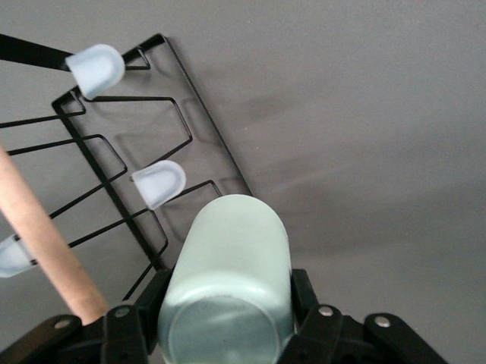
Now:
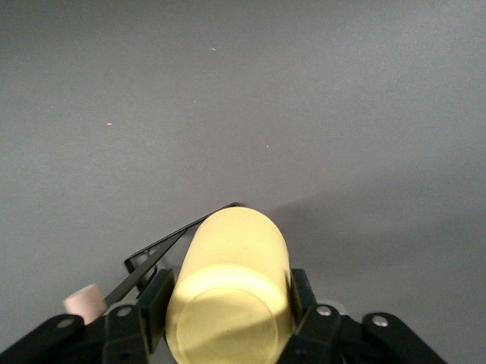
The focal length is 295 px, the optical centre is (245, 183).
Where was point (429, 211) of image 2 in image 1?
[378, 38]
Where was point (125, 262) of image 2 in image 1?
[52, 104]
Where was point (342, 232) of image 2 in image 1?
[280, 66]
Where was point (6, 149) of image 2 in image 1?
out of view
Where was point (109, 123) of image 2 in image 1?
out of view
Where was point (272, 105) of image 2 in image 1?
out of view
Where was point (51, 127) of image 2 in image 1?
out of view
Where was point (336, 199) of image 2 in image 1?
[272, 27]
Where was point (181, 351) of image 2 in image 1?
moved
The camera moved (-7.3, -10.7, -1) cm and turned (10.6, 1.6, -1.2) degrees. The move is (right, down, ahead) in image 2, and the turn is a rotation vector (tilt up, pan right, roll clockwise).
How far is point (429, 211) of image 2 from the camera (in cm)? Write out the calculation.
In image 1: (378, 38)
Lens distortion: small
Without the rotation = (378, 38) rotated by (-10.6, -1.6, 1.2) degrees = (362, 104)
Parallax in y = 104 - 211 = -107 px
Pixels from centre = 104 - 183 = -79 px
Depth = (focal length * move down - pixels from centre * move ahead) / parallax = (295 * (-10.7) - (-79) * (-1)) / (-107) = (-3156.5 - 79) / (-107) = -3235.5 / (-107) = 30.2 cm
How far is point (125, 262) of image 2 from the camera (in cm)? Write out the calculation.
In image 1: (52, 104)
Lens distortion: small
Without the rotation = (52, 104) rotated by (-10.6, -1.6, 1.2) degrees = (48, 155)
Parallax in y = 155 - 262 = -107 px
Pixels from centre = 155 - 183 = -28 px
Depth = (focal length * move down - pixels from centre * move ahead) / parallax = (295 * (-10.7) - (-28) * (-1)) / (-107) = (-3156.5 - 28) / (-107) = -3184.5 / (-107) = 29.8 cm
